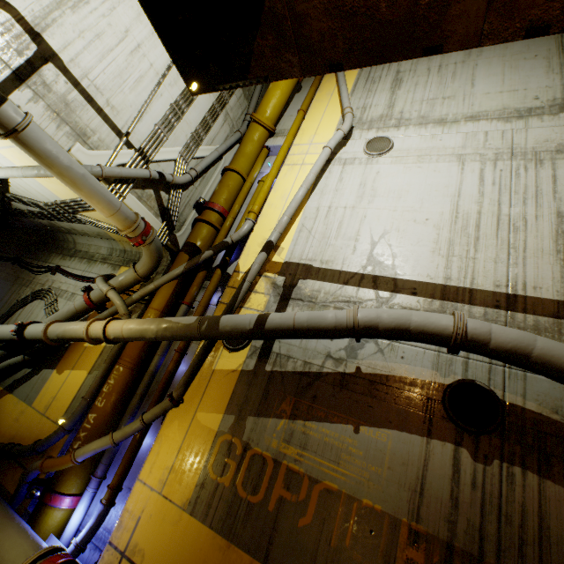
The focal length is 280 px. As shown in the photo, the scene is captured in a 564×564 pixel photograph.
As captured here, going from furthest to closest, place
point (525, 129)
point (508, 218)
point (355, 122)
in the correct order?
1. point (355, 122)
2. point (525, 129)
3. point (508, 218)

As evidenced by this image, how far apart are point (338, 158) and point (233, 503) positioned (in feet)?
28.8

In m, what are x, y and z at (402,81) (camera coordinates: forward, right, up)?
(9.27, 3.95, 6.59)

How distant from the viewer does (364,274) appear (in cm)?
634

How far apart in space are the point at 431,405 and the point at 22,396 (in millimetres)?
10341

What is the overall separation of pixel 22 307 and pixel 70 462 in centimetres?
697

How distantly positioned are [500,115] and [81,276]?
13.3 meters

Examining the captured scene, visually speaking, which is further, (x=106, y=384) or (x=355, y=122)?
(x=355, y=122)

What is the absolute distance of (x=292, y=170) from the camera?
8875 millimetres

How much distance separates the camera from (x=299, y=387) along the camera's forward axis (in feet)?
18.4

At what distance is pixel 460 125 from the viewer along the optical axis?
297 inches

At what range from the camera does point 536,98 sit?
718 cm

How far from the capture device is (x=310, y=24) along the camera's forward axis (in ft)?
10.8

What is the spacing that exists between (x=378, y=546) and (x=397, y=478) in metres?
0.95

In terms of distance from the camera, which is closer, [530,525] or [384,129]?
[530,525]

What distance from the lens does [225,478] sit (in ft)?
17.2

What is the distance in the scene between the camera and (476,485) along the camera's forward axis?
4125mm

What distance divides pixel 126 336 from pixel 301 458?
14.5 feet

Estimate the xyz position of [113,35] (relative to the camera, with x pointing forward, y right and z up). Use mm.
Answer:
(6219, -3722, 5432)

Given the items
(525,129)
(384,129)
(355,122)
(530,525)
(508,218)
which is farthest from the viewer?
(355,122)

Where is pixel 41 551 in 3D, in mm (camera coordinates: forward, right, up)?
(4613, -3928, -4404)

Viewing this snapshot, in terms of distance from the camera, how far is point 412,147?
7.71 meters
